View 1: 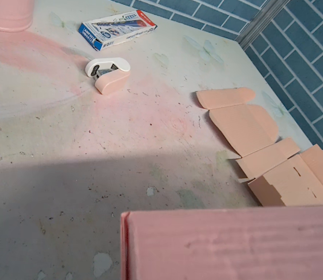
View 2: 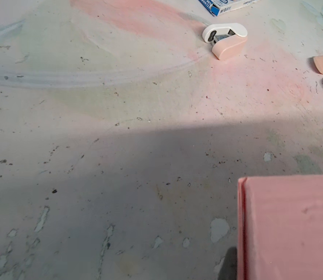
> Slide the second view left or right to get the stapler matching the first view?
left
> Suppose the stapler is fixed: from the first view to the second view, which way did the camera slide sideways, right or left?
left
